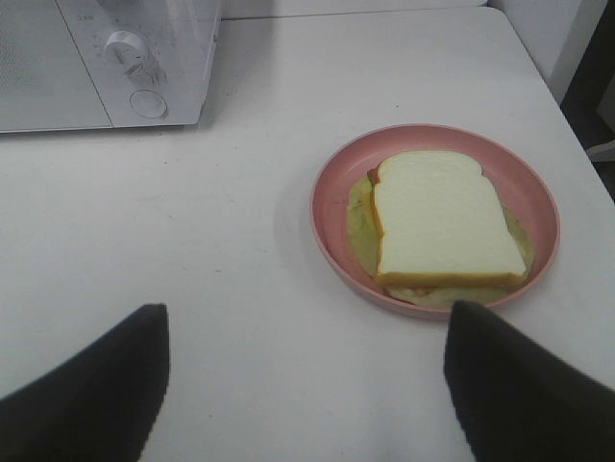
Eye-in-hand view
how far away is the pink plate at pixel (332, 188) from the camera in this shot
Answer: That's 45.1 cm.
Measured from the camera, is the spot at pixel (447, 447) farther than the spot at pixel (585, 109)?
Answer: No.
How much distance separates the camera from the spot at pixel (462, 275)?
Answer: 35.1 cm, roughly.
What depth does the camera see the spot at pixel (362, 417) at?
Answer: Looks like 33.7 cm.
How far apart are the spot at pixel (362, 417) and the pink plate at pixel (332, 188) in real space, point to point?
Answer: approx 20.2 cm
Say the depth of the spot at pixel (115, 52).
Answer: The camera is 43.3 cm from the spot at pixel (115, 52).
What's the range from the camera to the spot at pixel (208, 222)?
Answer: I'd say 45.4 cm.
